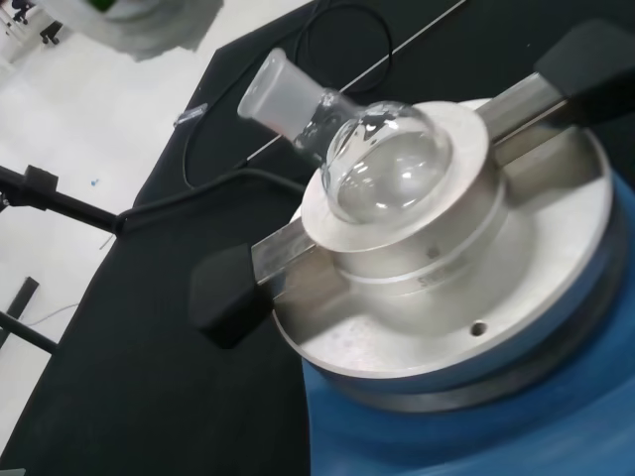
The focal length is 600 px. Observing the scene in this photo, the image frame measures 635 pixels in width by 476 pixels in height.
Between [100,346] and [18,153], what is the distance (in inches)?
123.61

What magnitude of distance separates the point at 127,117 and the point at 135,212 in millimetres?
2278

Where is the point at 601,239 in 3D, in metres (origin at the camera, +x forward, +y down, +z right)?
(0.202, 0.000, 0.093)

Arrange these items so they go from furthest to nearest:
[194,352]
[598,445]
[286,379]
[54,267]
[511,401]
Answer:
[54,267]
[194,352]
[286,379]
[511,401]
[598,445]

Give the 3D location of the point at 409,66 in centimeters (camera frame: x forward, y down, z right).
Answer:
(52.2, -14.8, 7.6)

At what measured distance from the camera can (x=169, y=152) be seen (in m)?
0.677

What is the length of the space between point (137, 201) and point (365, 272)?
46.5cm

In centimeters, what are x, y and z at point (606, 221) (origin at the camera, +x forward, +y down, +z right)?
(20.4, -0.6, 9.6)

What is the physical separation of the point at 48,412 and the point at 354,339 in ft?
1.111

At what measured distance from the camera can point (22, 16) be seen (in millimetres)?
4008

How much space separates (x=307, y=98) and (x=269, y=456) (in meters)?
0.201

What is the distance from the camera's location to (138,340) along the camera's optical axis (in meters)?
0.466

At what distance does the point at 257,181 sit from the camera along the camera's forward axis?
1.732 feet

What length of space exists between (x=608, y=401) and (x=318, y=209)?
0.402 feet

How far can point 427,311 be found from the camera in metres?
0.214

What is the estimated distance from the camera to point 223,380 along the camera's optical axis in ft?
1.264

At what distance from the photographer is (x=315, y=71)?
2.019ft

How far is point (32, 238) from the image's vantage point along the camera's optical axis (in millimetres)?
2634

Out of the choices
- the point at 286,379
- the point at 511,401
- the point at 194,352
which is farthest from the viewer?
the point at 194,352

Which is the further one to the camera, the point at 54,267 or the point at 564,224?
the point at 54,267

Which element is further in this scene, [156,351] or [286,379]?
[156,351]

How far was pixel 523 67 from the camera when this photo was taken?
17.19 inches

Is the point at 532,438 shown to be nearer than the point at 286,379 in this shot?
Yes
